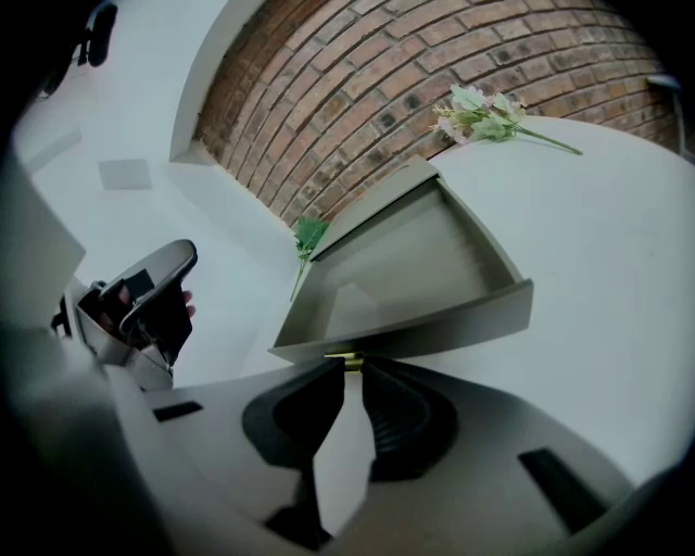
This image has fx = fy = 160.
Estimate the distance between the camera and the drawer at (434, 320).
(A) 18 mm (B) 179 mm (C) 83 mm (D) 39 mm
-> C
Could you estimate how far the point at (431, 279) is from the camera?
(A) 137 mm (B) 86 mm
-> A
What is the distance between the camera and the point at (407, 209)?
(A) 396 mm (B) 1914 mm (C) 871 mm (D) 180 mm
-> D
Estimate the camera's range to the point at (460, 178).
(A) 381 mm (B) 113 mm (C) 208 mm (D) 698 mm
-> C
